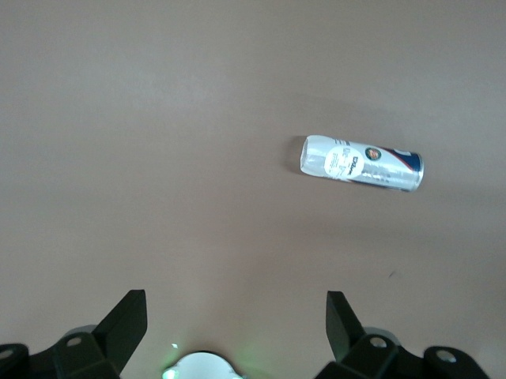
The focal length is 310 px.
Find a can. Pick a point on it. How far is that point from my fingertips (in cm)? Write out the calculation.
Where the fingertips would meet: at (236, 308), depth: about 16.4 cm
Can: at (327, 157), depth: about 53.7 cm
Ahead = object depth - fingertip depth = 53.7 - 16.4 = 37.3 cm
Right of the fingertips: about 13.7 cm
Down from the fingertips: about -12.4 cm
Straight-line distance = sqrt(ahead^2 + right^2 + down^2) = sqrt(37.3^2 + 13.7^2 + (-12.4)^2) = 41.6 cm
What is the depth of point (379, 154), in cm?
53.9
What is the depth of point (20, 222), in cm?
65.9
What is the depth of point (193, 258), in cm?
66.7
